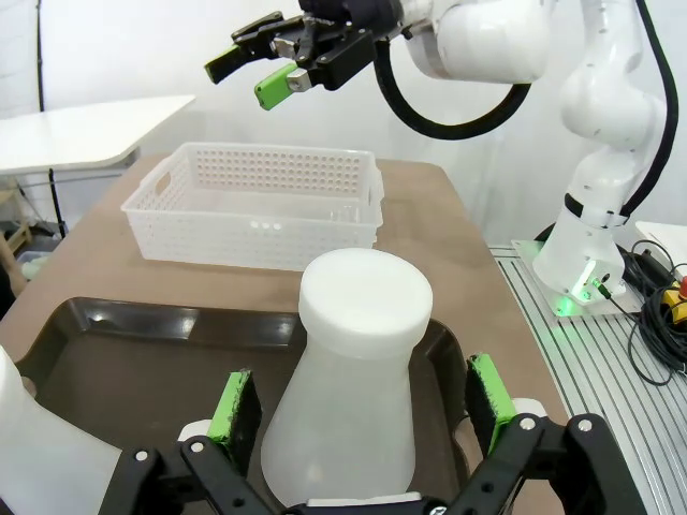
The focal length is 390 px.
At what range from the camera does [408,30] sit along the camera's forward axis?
35.5 centimetres

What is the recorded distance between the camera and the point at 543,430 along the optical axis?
0.090 metres

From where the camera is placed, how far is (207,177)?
564mm

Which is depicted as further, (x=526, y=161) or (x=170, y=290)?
(x=526, y=161)

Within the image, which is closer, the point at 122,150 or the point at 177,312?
the point at 177,312

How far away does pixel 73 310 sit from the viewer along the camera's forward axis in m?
0.318

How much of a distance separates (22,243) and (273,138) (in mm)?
1773

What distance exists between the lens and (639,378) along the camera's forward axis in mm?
490

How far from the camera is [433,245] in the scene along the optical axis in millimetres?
504

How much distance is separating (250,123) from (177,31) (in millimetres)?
450

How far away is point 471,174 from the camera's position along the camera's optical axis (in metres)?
1.421

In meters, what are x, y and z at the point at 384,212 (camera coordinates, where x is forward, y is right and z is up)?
(0.566, 0.061, 0.073)

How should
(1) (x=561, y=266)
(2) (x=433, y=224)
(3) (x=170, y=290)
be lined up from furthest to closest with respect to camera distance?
(1) (x=561, y=266) > (2) (x=433, y=224) > (3) (x=170, y=290)

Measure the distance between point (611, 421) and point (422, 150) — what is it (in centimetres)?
114.3

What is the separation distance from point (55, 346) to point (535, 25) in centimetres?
57.0

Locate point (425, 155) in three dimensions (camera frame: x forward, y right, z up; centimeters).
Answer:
(138.4, 30.6, 39.9)

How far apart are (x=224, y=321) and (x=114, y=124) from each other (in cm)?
87.4

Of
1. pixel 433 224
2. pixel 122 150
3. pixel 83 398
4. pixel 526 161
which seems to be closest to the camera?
pixel 83 398

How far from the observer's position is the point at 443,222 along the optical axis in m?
0.556

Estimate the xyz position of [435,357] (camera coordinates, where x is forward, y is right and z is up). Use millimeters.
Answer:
(337, 83, -86)

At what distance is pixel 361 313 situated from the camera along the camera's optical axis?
0.134m

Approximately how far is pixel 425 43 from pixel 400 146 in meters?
1.019

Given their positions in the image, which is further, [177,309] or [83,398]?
[177,309]
